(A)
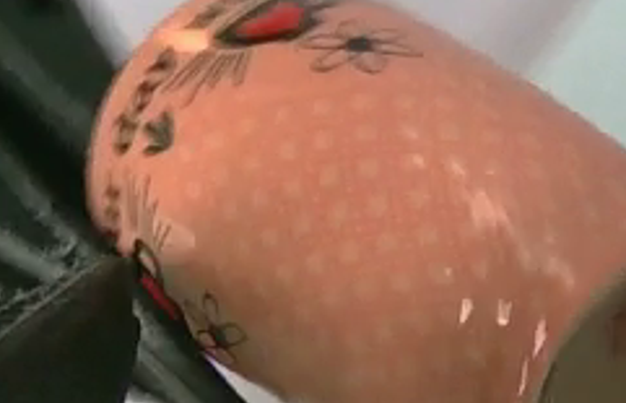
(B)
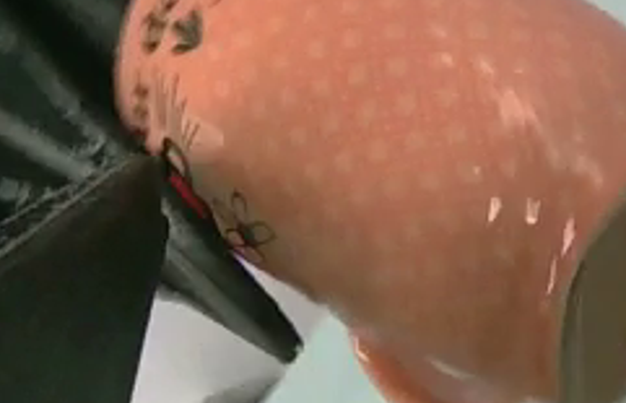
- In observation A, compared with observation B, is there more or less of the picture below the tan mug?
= less
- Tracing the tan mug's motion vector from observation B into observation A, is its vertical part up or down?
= down
